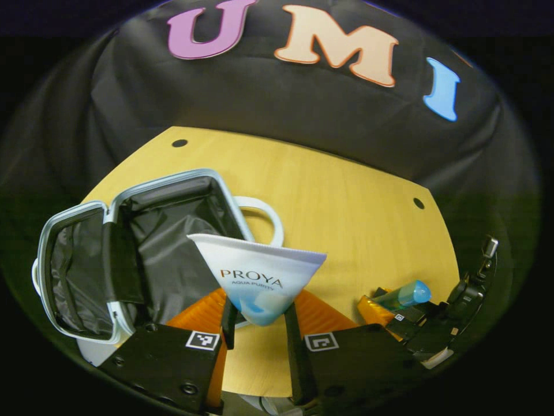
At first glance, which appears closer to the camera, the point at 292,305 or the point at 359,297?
the point at 292,305

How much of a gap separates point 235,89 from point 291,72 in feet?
0.59

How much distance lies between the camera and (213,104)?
19.66 inches

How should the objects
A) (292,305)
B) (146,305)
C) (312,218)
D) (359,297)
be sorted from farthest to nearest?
1. (312,218)
2. (359,297)
3. (146,305)
4. (292,305)

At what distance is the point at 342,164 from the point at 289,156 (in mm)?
185

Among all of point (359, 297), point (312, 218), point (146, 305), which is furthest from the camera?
point (312, 218)

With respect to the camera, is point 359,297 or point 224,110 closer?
point 359,297

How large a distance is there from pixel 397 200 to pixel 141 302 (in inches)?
27.39

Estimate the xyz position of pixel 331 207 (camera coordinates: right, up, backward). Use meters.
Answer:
(0.132, 0.003, -0.434)

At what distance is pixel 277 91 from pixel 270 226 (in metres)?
0.42

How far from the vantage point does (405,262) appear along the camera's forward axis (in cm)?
35.1

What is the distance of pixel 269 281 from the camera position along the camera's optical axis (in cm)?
8.2

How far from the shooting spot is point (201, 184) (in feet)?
1.15

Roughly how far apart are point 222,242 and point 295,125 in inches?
22.17

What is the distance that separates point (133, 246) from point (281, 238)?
270 millimetres

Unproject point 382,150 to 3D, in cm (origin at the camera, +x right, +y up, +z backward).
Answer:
(35.5, 21.7, -52.0)

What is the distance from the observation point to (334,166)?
1.852 feet

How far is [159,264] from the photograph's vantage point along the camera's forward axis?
0.26m

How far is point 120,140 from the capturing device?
61.7 cm

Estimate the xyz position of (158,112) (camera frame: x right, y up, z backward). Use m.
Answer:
(-0.456, 0.433, -0.528)

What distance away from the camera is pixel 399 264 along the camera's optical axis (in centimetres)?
34.4

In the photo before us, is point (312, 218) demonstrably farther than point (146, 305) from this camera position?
Yes

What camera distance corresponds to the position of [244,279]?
8.2 cm
